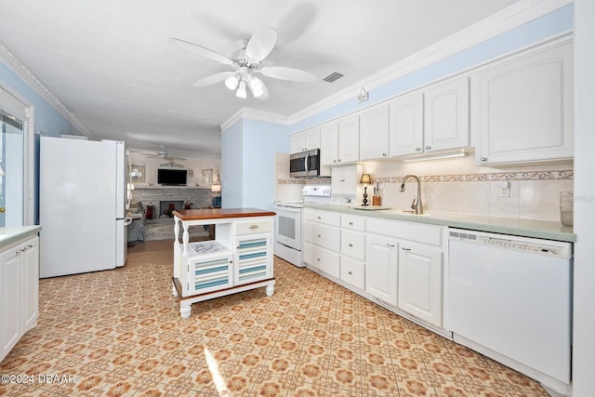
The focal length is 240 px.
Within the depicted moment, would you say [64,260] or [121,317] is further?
[64,260]

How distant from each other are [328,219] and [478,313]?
5.64ft

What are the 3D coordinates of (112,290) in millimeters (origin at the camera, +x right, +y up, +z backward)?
(-2091, -1043, -2750)

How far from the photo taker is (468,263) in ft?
5.65

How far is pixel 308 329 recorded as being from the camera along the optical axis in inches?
79.5

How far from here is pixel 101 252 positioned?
3.39 metres

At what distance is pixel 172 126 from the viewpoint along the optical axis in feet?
18.1

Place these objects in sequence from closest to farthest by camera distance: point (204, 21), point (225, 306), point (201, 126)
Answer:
point (204, 21) < point (225, 306) < point (201, 126)

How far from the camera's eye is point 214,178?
32.3 ft

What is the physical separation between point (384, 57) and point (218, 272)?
271cm

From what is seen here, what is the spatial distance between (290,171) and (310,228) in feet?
4.98

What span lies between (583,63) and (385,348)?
2.07m

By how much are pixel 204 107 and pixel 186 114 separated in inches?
26.9

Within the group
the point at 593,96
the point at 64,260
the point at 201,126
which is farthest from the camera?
the point at 201,126

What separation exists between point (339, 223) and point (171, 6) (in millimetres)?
2509

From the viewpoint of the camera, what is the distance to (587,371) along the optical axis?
124 cm

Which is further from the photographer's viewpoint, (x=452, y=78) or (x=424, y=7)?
(x=452, y=78)

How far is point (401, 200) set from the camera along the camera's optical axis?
116 inches

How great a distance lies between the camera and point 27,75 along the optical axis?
2.86 metres

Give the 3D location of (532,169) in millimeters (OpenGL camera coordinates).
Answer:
(1876, 230, -1939)

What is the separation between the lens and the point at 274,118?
14.7 ft

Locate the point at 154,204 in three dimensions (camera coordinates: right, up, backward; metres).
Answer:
(-5.23, -0.20, -8.89)
